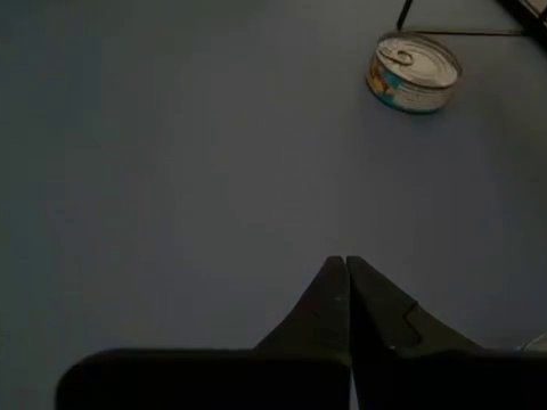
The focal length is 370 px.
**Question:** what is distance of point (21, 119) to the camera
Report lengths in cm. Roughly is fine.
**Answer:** 28 cm

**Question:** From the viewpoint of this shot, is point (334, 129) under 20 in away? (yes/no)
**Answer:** yes

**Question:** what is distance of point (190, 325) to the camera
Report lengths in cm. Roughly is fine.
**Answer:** 21 cm

